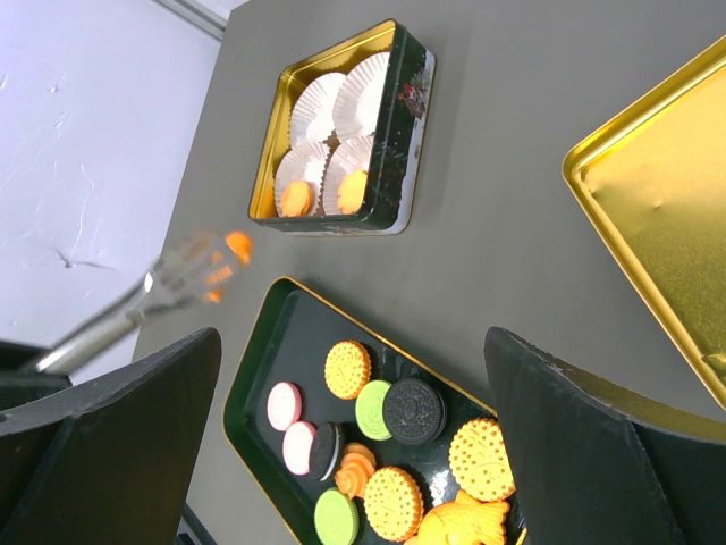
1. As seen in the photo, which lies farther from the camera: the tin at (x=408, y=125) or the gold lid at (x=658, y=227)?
The tin
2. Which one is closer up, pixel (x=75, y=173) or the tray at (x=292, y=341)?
The tray at (x=292, y=341)
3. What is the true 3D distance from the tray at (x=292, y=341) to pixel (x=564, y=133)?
0.304 meters
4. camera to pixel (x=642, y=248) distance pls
0.247 meters
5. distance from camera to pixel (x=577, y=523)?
0.087 meters
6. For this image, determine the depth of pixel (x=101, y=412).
0.080 meters
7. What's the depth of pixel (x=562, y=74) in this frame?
0.306 meters
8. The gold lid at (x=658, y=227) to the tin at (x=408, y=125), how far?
0.203 meters
